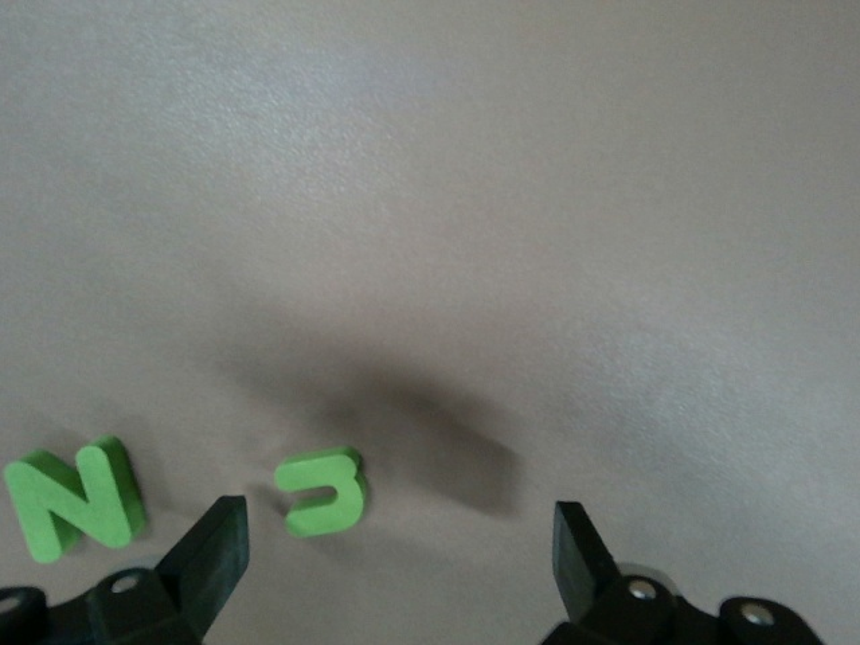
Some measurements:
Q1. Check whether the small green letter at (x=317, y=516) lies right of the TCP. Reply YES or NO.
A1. NO.

